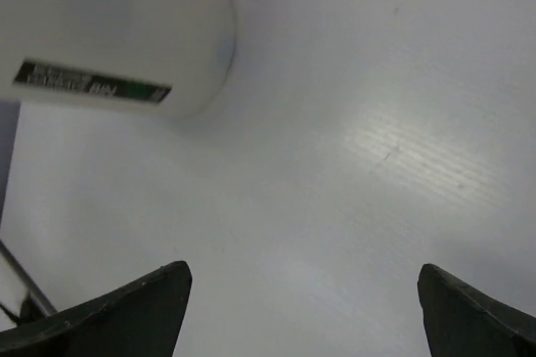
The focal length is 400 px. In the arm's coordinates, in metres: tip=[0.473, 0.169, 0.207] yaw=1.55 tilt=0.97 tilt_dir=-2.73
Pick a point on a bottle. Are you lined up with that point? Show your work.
Bottle: pixel (143, 45)
Where the gripper would land if lowered vertically: (438, 240)
Error right in the picture ≈ -0.206 m
Error up in the picture ≈ 0.155 m
Picture right, in the arm's axes = (cos(yaw), sin(yaw)) = (cos(1.55), sin(1.55)) = (0.021, 1.000)
Picture up, in the arm's axes = (-sin(yaw), cos(yaw)) = (-1.000, 0.021)
Move = error right * picture right + error up * picture up = -0.206 * (0.021, 1.000) + 0.155 * (-1.000, 0.021) = (-0.159, -0.203) m
Goal = tip + move = (0.473, 0.169) + (-0.159, -0.203) = (0.314, -0.034) m
Distance to move = sqrt((-0.159)^2 + (-0.203)^2) = 0.258 m
Lined up (within 0.02 m)? 0.258 >= 0.02, so no
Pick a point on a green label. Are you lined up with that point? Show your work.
Green label: pixel (35, 75)
Where the gripper would land if lowered vertically: (438, 240)
Error right in the picture ≈ -0.240 m
Error up in the picture ≈ 0.119 m
Picture right, in the arm's axes = (cos(yaw), sin(yaw)) = (cos(1.55), sin(1.55)) = (0.021, 1.000)
Picture up, in the arm's axes = (-sin(yaw), cos(yaw)) = (-1.000, 0.021)
Move = error right * picture right + error up * picture up = -0.240 * (0.021, 1.000) + 0.119 * (-1.000, 0.021) = (-0.124, -0.238) m
Goal = tip + move = (0.473, 0.169) + (-0.124, -0.238) = (0.349, -0.069) m
Distance to move = sqrt((-0.124)^2 + (-0.238)^2) = 0.268 m
Lined up (within 0.02 m)? 0.268 >= 0.02, so no
